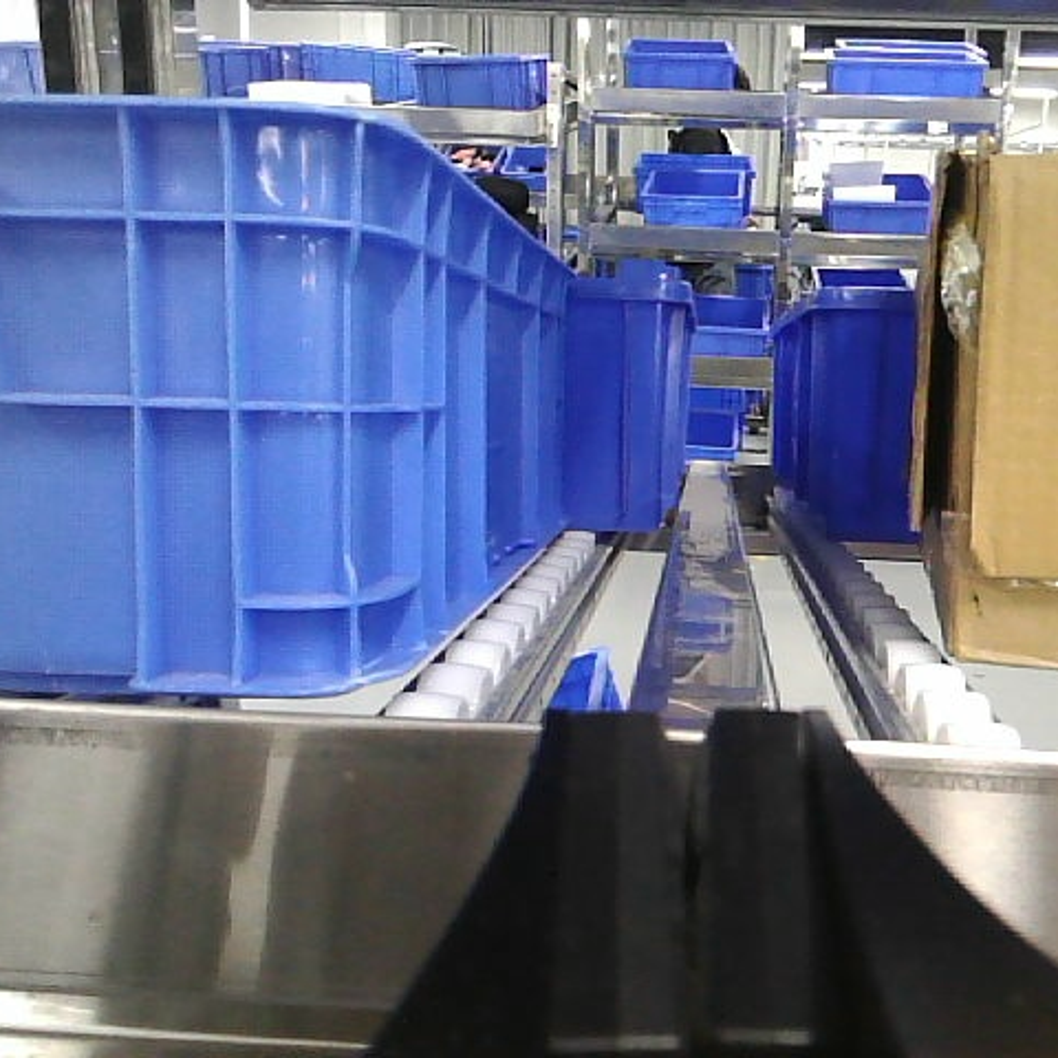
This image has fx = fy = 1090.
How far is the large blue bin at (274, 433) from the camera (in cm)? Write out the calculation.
Actual size ≈ 16.0 cm
Edges: (274, 106), (274, 693)
Size in the image = 693 − 106 = 587 px
Distance from the camera = focal length × actual size / size in the image = 1090 × 16.0 / 587 = 29.7 cm
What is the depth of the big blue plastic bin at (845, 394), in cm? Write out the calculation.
Actual size ≈ 17.0 cm
Edges: (845, 289), (845, 538)
Size in the image = 538 − 289 = 249 px
Distance from the camera = focal length × actual size / size in the image = 1090 × 17.0 / 249 = 74.4 cm
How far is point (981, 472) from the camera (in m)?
0.41
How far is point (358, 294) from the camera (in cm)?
30.7
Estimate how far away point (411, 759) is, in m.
0.24
